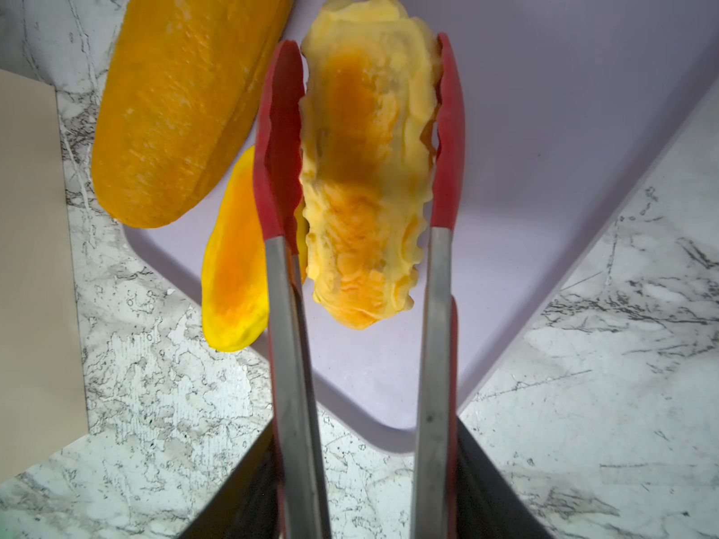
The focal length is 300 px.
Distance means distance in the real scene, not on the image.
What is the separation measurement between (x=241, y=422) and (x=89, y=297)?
6.47 inches

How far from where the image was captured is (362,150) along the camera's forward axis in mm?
109

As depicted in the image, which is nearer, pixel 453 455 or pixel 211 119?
pixel 453 455

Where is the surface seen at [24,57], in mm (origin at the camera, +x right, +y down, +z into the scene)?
(-264, -158, 240)

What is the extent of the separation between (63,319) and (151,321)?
78 mm

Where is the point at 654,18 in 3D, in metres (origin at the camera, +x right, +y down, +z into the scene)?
(0.143, -0.114, 0.139)

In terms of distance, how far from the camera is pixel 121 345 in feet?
0.856

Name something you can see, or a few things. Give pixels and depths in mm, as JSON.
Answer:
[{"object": "ridged loaf", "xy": [368, 187], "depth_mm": 113}, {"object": "tray", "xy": [555, 139], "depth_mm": 157}]

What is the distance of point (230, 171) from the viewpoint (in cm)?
20.7

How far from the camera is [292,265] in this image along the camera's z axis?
82 millimetres

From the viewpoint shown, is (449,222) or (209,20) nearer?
(449,222)

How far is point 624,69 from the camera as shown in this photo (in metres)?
0.145

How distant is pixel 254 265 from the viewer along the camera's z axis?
167 millimetres

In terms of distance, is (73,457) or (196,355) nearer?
(196,355)

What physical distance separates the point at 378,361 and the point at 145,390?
20.5cm

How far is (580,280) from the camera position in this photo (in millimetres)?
168

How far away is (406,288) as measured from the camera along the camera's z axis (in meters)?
0.134

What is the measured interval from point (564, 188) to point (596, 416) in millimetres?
127
